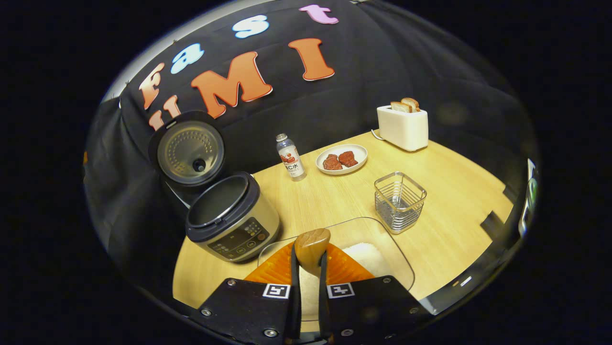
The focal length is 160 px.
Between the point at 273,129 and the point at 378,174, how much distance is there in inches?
20.81

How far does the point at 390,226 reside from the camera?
0.260m

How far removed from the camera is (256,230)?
264 mm

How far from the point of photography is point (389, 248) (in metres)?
0.235

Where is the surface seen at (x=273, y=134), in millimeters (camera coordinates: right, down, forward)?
(-170, -232, 717)

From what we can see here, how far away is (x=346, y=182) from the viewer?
0.466 meters

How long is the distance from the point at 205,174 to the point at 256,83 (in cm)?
50.0

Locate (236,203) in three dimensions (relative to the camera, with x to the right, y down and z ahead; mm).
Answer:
(-132, 57, 260)

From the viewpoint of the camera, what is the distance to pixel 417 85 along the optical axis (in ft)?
1.816

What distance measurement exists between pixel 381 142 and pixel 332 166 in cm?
29.0

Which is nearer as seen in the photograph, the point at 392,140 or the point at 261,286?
the point at 261,286

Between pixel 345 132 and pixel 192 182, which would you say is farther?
pixel 345 132

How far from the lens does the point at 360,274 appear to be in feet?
0.256

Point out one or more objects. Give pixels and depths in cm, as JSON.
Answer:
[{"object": "rice container", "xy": [382, 245], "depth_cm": 24.8}, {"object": "wooden spoon", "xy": [311, 248], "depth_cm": 10.6}, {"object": "open rice cooker", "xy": [232, 216], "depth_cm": 23.5}]

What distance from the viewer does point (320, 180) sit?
524 millimetres

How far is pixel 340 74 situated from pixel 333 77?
47 millimetres

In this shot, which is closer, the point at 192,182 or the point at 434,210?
the point at 434,210

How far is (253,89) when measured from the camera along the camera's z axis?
0.558m
